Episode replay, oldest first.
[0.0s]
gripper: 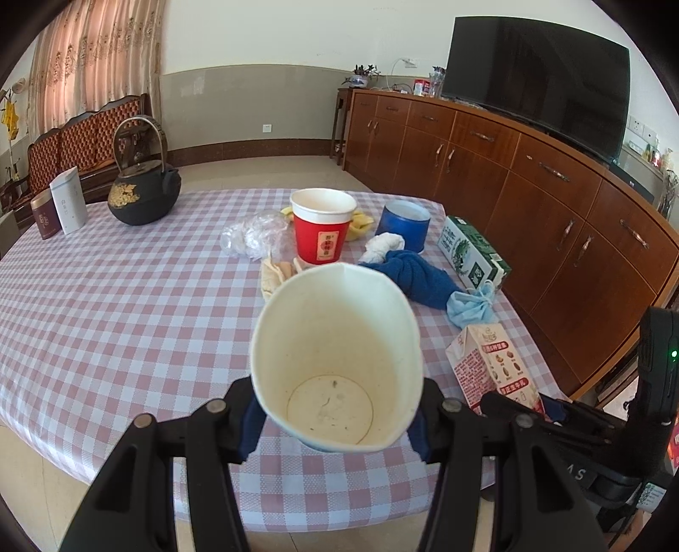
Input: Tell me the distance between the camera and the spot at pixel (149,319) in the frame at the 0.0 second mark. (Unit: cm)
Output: 22.1 centimeters
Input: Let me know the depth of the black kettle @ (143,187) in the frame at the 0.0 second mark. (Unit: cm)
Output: 30.9 centimeters
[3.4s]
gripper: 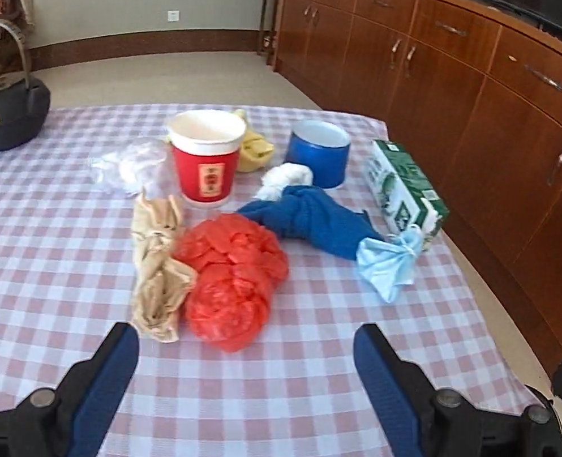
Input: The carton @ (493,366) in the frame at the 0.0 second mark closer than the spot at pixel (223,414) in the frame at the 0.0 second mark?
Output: no
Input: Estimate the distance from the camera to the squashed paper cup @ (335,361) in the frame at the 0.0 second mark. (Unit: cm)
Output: 12.2 centimeters
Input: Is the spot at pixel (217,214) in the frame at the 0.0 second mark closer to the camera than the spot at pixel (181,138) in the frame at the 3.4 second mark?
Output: no
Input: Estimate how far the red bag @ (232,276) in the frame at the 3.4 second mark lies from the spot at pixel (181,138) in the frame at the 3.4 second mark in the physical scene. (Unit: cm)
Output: 13.3 centimeters
